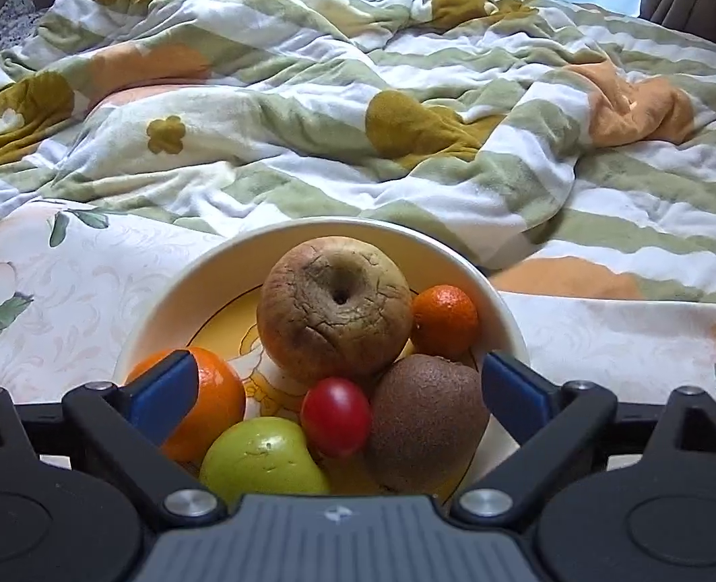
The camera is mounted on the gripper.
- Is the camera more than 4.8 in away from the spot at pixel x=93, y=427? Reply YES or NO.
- NO
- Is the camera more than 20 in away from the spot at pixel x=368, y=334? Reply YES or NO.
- NO
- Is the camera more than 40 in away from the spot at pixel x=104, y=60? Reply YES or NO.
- NO
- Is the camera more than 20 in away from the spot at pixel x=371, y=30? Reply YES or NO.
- YES
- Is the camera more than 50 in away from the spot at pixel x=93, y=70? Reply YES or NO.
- NO
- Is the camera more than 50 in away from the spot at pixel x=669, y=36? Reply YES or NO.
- NO
